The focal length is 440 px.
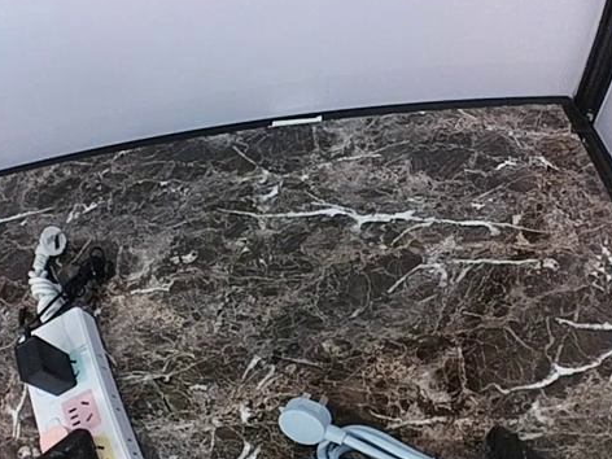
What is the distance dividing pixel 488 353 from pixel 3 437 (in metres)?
0.460

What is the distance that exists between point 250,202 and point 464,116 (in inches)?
10.56

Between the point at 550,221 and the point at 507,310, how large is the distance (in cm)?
11.2

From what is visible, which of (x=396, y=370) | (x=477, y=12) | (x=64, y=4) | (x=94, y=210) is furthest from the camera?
(x=94, y=210)

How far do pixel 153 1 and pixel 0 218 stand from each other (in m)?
0.347

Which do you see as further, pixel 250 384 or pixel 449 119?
pixel 449 119

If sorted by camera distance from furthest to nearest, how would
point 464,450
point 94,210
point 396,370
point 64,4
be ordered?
point 94,210, point 64,4, point 396,370, point 464,450

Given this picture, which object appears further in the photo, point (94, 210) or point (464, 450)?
point (94, 210)

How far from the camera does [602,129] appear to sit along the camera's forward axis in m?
0.508

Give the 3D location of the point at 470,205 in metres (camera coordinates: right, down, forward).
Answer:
(0.163, -0.024, 0.421)

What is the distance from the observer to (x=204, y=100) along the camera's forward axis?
1.674 feet

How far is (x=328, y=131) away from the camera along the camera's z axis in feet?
1.635

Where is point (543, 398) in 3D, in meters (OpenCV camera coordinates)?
(0.195, 0.136, 0.309)

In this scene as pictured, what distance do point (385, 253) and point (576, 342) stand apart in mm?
194

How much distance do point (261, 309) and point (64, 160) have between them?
0.366m

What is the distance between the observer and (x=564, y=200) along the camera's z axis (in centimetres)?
41.0

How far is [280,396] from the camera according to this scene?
0.341 meters

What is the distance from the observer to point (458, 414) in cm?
31.5

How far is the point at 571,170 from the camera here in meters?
0.430

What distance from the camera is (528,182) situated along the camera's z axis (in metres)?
0.428

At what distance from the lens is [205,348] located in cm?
37.1

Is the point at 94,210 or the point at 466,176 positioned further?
the point at 94,210

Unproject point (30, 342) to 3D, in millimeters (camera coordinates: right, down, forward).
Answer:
(-221, 91, 302)
